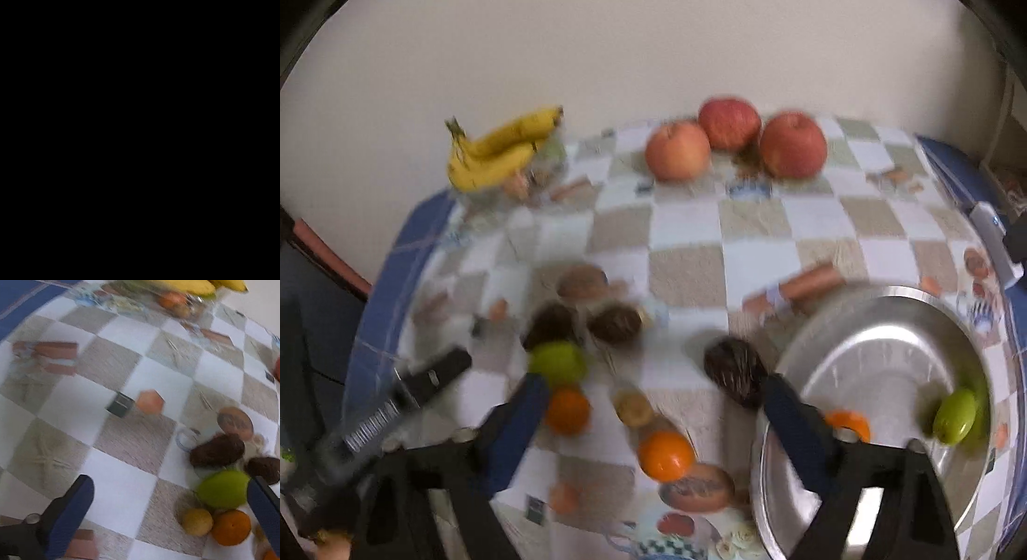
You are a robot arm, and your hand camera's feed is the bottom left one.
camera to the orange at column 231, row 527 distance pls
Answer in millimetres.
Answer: 143 millimetres
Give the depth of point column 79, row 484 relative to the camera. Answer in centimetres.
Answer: 9.3 centimetres
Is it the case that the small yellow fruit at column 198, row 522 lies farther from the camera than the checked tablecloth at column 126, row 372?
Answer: nope
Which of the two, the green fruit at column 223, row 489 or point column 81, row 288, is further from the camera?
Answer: point column 81, row 288
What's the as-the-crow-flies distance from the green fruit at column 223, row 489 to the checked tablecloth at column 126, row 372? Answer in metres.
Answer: 0.156 metres
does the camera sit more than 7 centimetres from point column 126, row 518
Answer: yep
